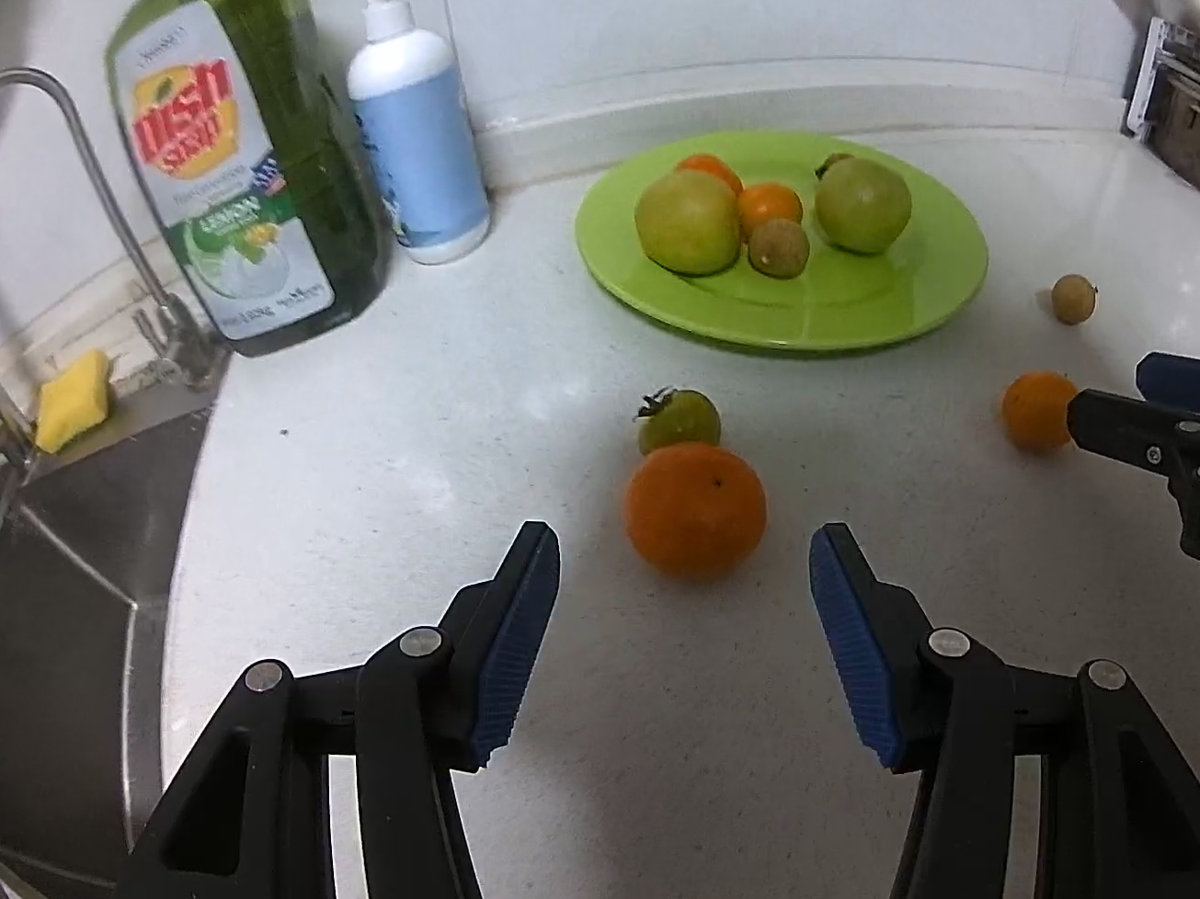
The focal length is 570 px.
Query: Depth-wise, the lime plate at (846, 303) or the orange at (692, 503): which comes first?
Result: The orange is nearer the lens.
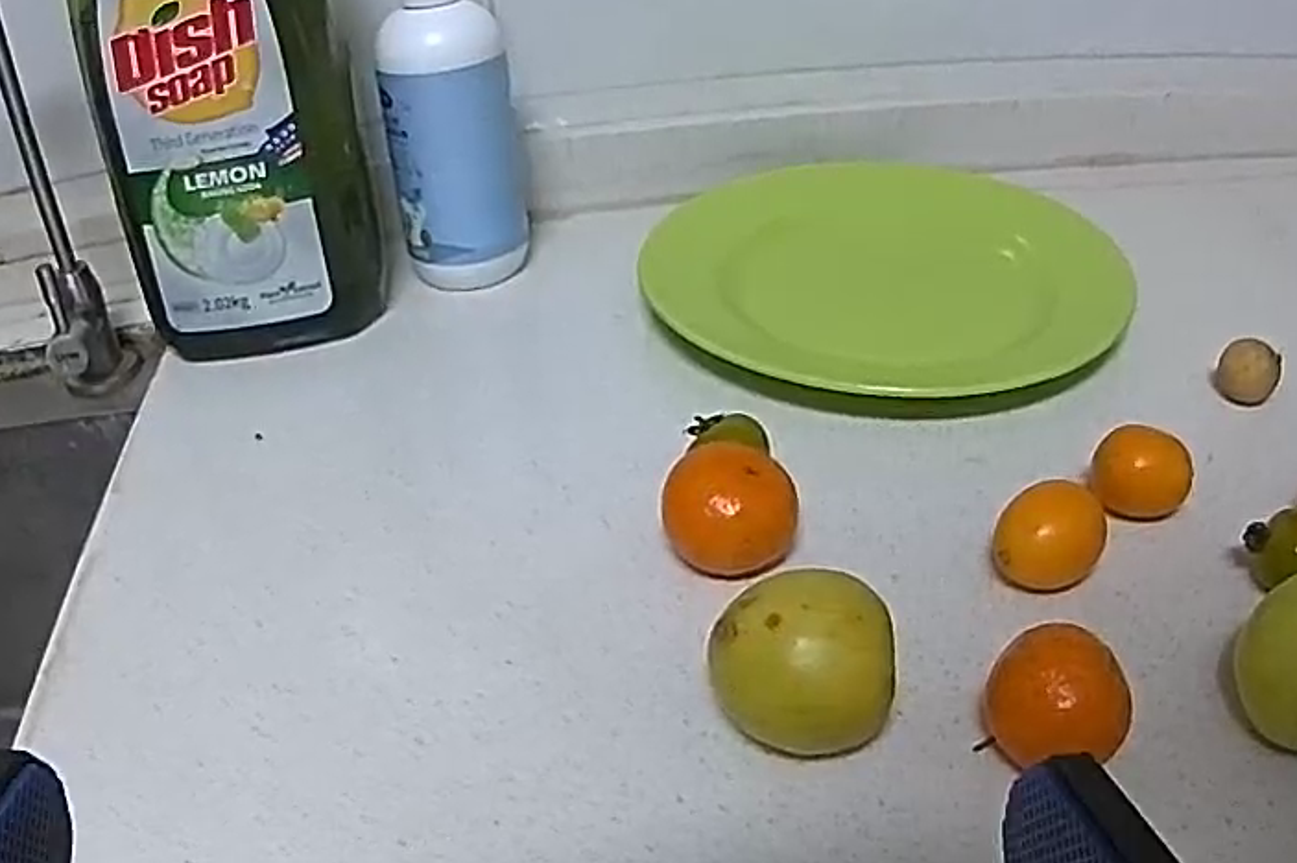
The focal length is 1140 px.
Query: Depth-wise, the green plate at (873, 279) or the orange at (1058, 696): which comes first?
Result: The orange is nearer the lens.
